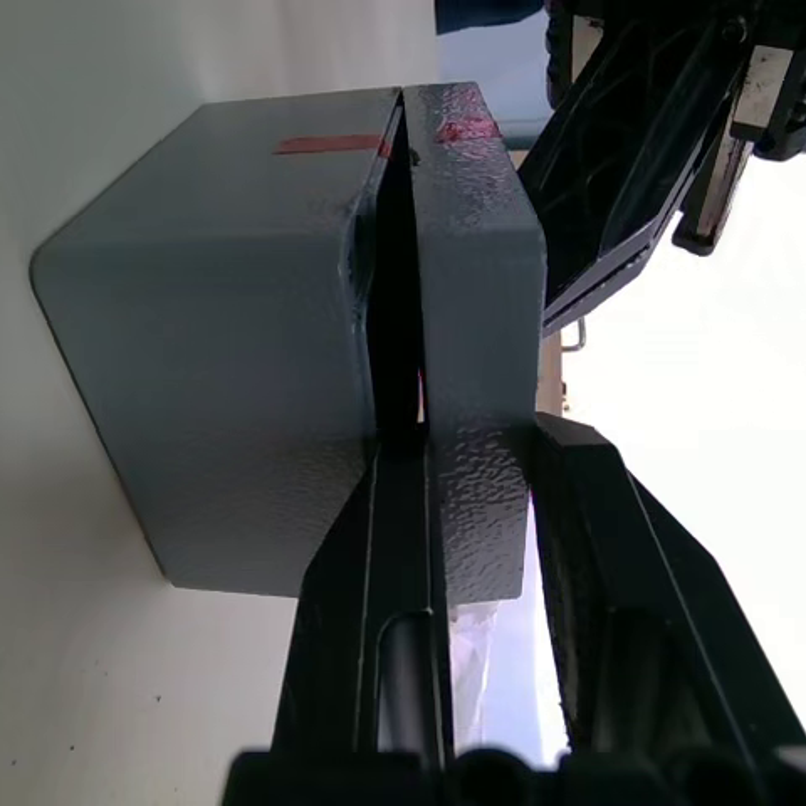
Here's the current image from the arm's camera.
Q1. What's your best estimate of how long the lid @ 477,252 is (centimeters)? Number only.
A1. 10

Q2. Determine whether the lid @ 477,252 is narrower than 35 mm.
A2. Yep

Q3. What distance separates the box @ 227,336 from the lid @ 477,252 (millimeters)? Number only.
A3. 33

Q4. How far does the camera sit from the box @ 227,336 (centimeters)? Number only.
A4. 8

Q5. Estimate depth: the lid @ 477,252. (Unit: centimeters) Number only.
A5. 8

